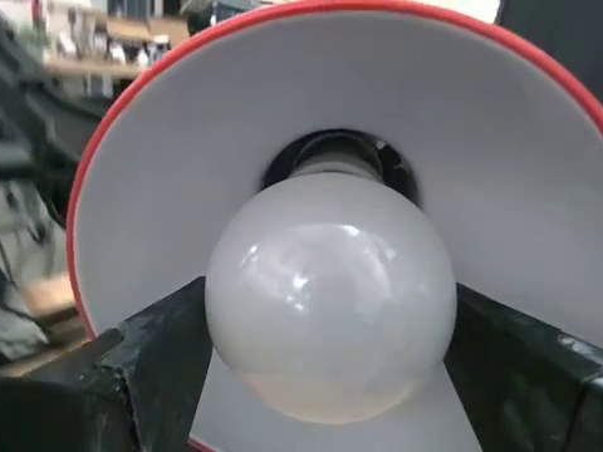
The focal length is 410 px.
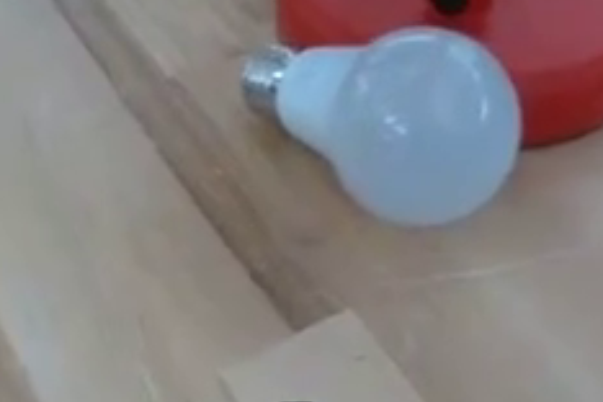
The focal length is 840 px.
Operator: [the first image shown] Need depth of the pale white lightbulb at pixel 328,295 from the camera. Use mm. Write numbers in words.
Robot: seventy-eight millimetres
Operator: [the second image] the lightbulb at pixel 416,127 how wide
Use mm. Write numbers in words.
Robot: sixty-seven millimetres
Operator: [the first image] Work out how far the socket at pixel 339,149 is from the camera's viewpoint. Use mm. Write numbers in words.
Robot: one hundred fifteen millimetres
